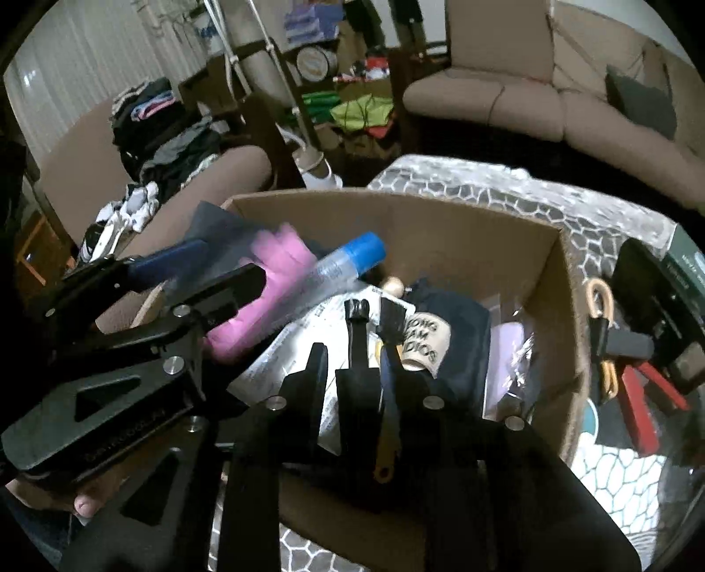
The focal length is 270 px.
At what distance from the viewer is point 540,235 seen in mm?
136

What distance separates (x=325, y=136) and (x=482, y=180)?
1306 millimetres

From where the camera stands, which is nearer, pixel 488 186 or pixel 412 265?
pixel 412 265

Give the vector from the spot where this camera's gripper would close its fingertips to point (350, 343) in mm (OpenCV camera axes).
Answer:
(-1, 2, 42)

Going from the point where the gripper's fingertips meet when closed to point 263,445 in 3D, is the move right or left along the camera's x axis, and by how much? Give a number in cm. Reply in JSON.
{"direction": "left", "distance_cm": 2.3}

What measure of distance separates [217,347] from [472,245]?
0.603 ft

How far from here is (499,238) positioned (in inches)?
6.21

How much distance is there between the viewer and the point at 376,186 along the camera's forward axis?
1.477 feet

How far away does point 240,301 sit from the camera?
0.396ft

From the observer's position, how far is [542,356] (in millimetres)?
132

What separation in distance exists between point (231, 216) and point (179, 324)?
176 millimetres

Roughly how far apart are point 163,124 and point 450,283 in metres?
0.94

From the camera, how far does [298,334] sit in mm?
178

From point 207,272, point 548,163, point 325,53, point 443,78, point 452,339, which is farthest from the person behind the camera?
point 325,53

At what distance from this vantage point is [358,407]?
145mm

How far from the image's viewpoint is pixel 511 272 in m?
0.17

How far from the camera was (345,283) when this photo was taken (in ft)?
0.63

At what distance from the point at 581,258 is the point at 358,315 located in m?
0.32

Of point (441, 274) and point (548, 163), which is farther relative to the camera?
point (548, 163)

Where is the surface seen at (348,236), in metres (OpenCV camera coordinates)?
(-0.001, -0.040, 0.229)

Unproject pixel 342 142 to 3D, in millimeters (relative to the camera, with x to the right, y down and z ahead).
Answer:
(-47, -835, 1455)

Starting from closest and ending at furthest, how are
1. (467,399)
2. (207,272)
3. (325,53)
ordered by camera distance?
(467,399), (207,272), (325,53)

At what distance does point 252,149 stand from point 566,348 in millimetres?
879

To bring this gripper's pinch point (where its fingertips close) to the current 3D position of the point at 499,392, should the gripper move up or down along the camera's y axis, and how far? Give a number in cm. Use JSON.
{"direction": "down", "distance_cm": 4.2}

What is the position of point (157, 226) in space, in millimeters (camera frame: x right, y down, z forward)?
(-526, -156, 592)

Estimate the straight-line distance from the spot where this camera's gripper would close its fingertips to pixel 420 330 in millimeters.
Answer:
62

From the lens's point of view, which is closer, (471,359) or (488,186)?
(471,359)
